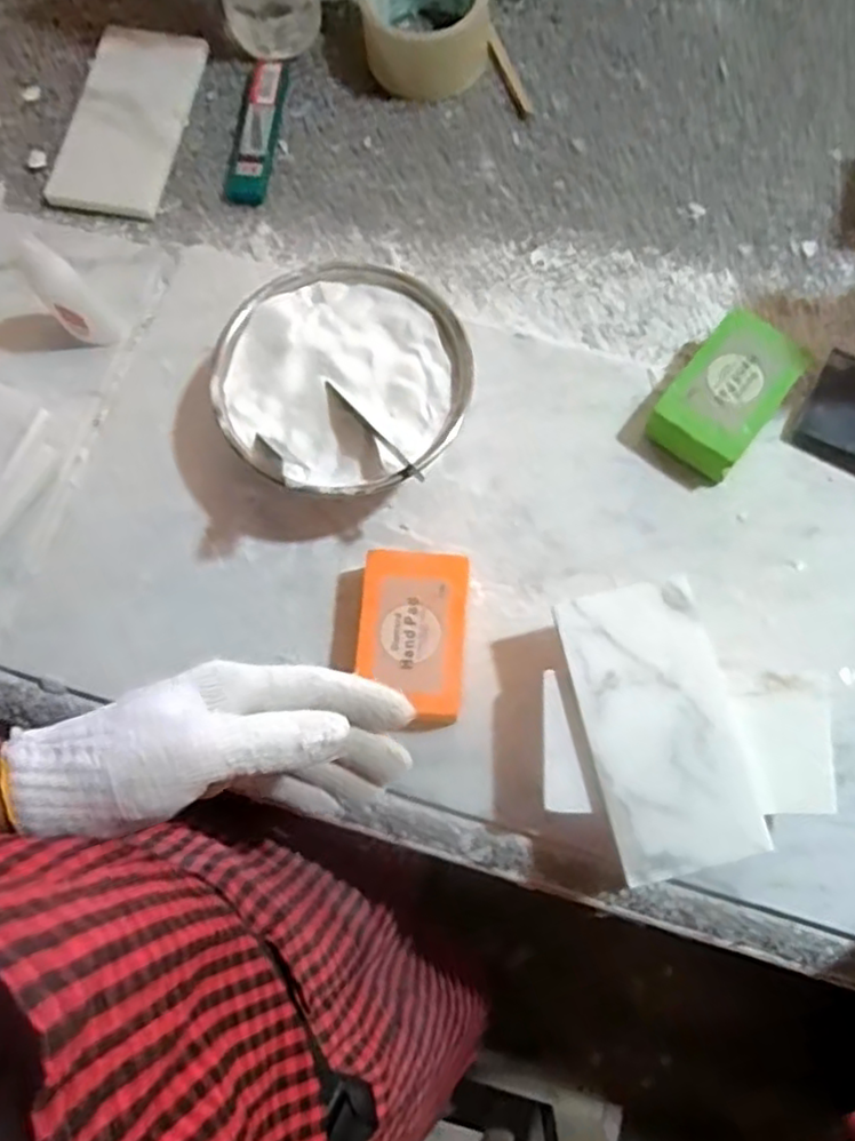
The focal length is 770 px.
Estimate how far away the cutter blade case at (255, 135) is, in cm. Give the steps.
Opposite edges: (272, 63), (242, 206)
Physical size ≈ 10.3 cm
Size in pixels = √((272 − 242)² + (206 − 63)²) = 146 px
Depth = focal length × physical size ÷ size in pixels = 770 × 10.3 ÷ 146 = 54.3 cm
